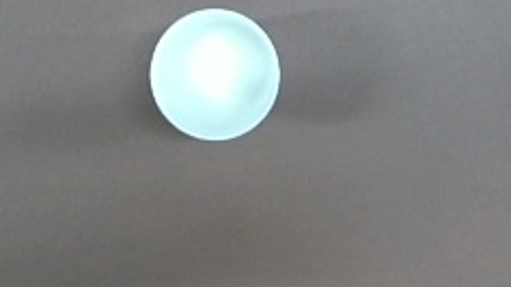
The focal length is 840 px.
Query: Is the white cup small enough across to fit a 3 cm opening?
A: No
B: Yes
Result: A
